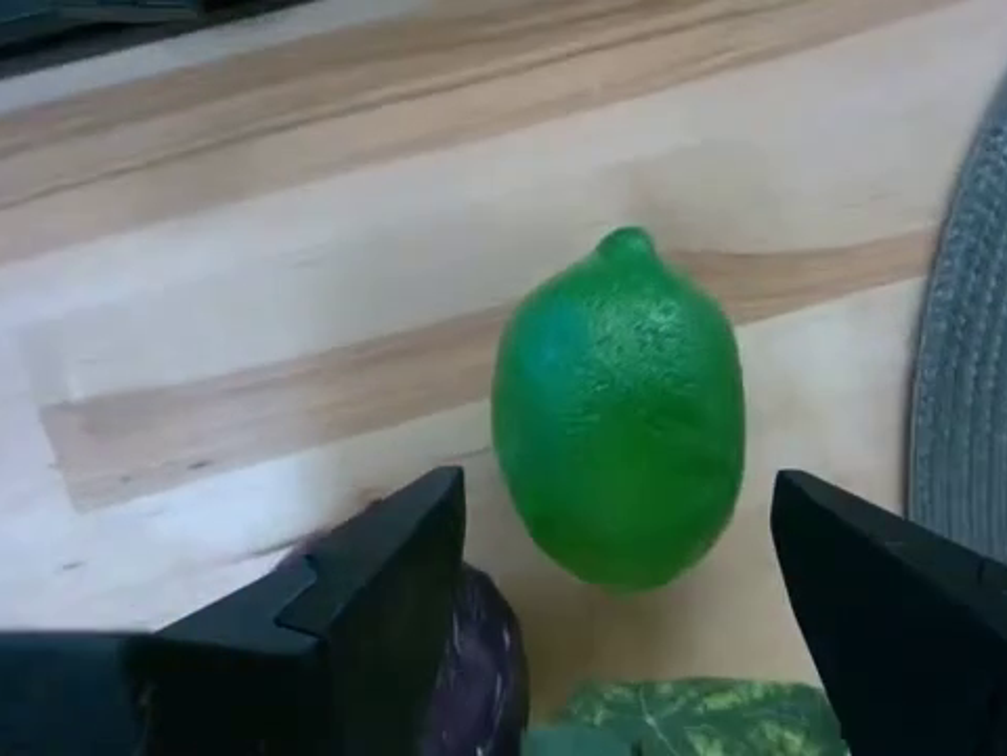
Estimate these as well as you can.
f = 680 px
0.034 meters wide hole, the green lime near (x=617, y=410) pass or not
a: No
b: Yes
a: No
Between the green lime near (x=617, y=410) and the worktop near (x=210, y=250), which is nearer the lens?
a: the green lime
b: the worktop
a: the green lime
